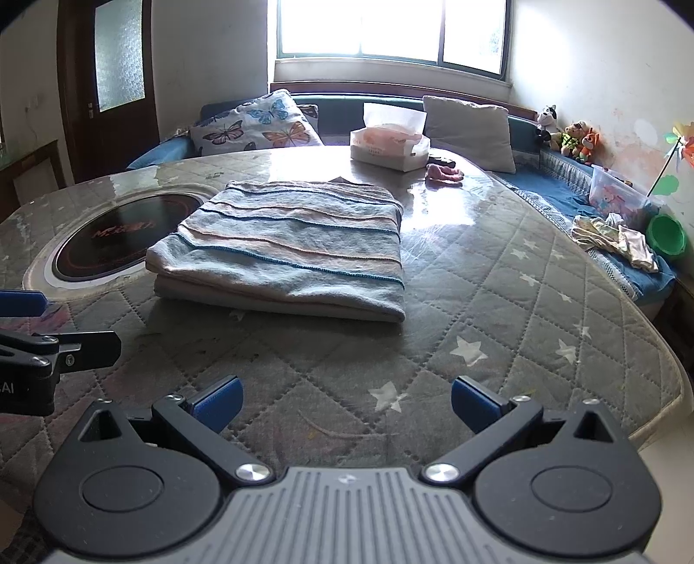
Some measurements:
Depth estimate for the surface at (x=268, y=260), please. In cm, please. 24.7 cm
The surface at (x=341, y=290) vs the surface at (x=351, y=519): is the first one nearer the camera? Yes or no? no
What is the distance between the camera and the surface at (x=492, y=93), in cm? 226.6 cm
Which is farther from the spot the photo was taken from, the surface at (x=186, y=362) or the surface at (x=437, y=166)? the surface at (x=437, y=166)
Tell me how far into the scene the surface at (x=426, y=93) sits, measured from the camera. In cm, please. 198.1 cm
